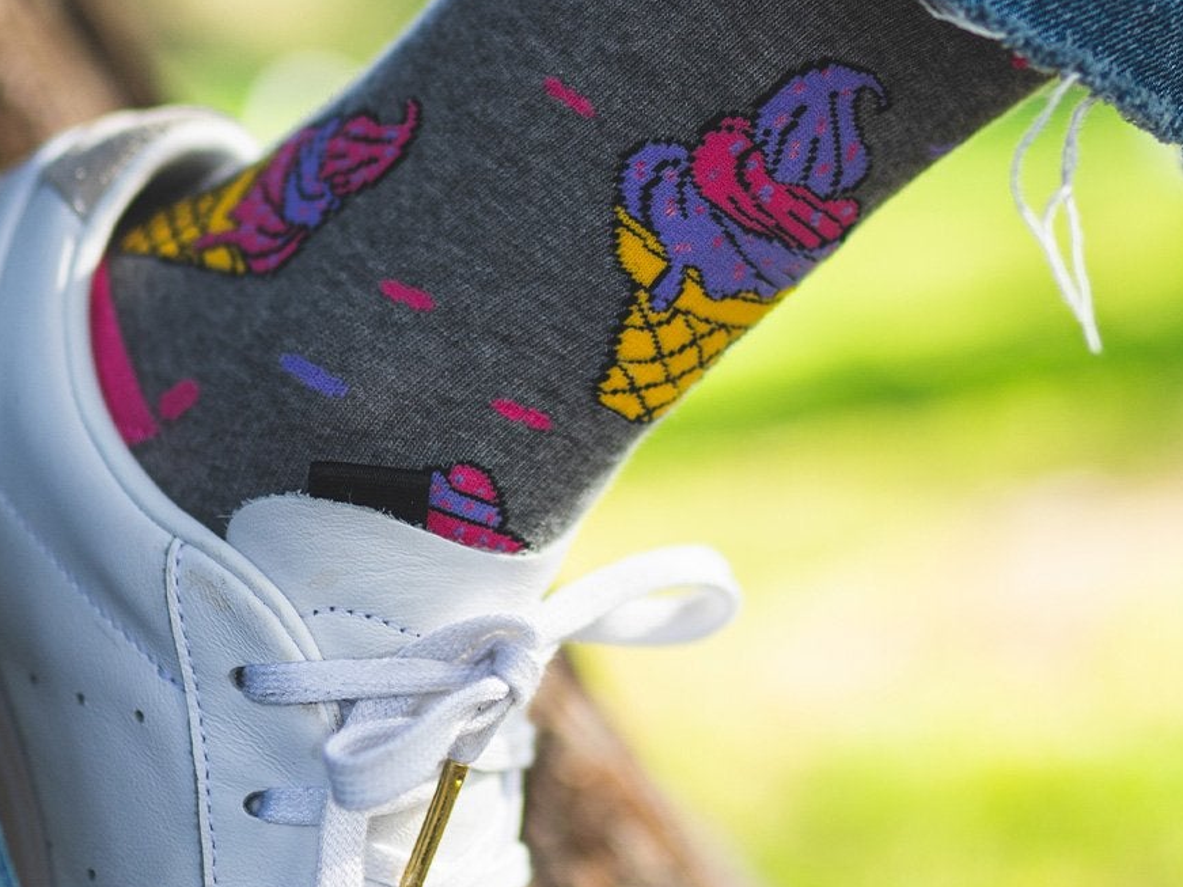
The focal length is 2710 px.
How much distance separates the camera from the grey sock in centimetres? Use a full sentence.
The estimated depth of the grey sock from the camera is 49.9 cm.

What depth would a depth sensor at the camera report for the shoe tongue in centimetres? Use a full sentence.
The estimated depth of the shoe tongue from the camera is 52.0 cm.

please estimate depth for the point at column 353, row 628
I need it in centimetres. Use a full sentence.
From the viewpoint of this photo, the point at column 353, row 628 is 52.3 cm away.

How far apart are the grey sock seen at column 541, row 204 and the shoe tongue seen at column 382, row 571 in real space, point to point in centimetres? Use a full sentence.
The distance of the grey sock seen at column 541, row 204 from the shoe tongue seen at column 382, row 571 is about 7.9 cm.

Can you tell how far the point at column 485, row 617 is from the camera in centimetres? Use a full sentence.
The point at column 485, row 617 lies at roughly 51.6 cm from the camera.

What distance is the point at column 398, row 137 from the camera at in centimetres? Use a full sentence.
The depth of the point at column 398, row 137 is 51.7 cm.

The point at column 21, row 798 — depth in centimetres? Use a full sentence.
Along the camera's viewing axis, the point at column 21, row 798 is 55.4 cm out.

